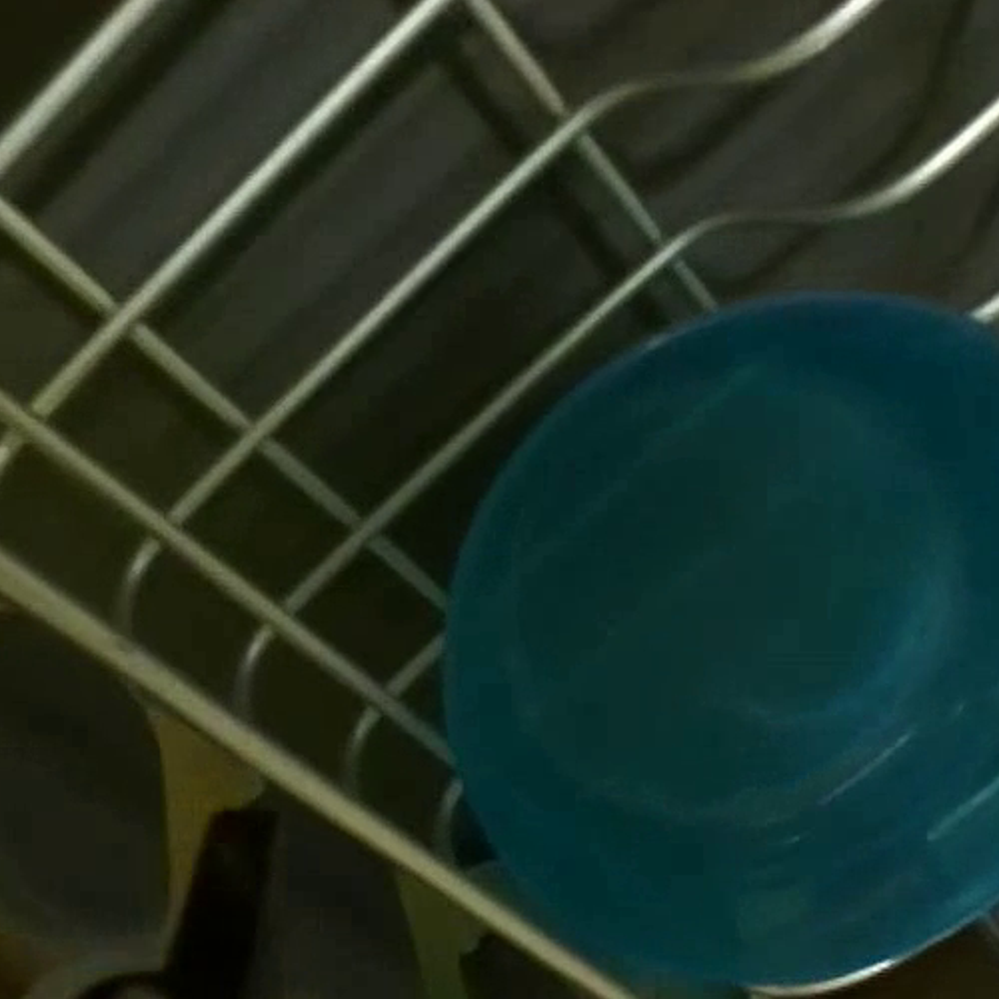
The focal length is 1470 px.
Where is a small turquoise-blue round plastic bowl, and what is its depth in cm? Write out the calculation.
Location: (796, 616)
Endpoints: (797, 296), (797, 986)
Span in the image = 986 − 296 = 690 px
True span ≈ 12.5 cm
Distance from the camera = focal length × true span / span in the image = 1470 × 12.5 / 690 = 26.6 cm
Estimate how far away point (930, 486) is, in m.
0.277
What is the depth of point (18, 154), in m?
0.232
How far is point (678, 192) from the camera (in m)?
0.268
